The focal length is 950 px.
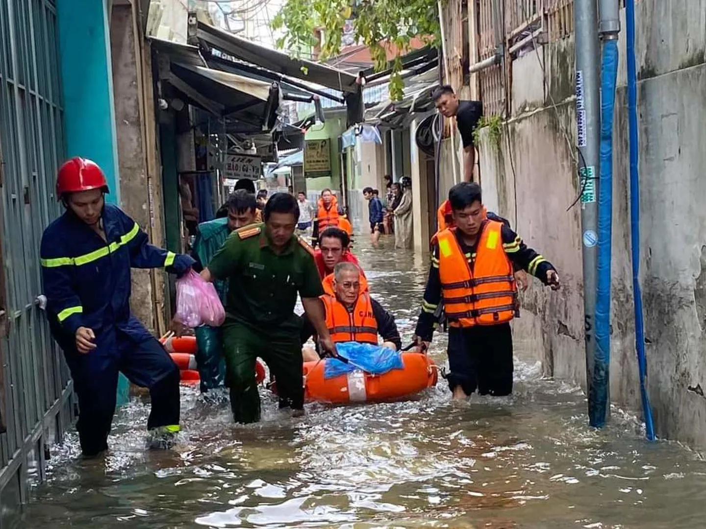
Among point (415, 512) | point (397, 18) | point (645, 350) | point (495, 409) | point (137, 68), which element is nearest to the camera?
point (415, 512)

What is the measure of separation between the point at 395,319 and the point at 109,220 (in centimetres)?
695

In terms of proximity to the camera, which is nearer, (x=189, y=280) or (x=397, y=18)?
(x=189, y=280)

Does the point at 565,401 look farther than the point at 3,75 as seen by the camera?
Yes

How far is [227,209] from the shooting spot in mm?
7903

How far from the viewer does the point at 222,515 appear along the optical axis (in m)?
4.83

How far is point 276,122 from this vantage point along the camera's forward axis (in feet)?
47.9

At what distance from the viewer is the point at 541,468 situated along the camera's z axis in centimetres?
543

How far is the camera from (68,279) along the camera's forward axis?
537 cm

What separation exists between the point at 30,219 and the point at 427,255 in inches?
621

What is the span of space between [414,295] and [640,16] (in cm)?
900

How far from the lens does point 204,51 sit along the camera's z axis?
13.4m

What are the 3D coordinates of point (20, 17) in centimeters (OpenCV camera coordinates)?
(-197, -147, 563)

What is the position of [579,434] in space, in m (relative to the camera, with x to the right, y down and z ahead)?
(1.44, 1.09, 6.06)

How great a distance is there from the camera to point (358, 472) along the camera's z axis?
5.50 m

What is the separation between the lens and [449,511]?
15.5 ft

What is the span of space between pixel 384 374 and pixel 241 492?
7.31 ft

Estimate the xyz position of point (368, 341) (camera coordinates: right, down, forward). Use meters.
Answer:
(0.13, 0.62, 7.68)

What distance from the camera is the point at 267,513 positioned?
15.8 feet

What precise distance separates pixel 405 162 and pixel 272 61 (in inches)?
544

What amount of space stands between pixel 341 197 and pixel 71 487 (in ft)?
119

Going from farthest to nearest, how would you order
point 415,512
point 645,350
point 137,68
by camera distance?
point 137,68 > point 645,350 > point 415,512

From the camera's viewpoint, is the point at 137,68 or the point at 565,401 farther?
the point at 137,68
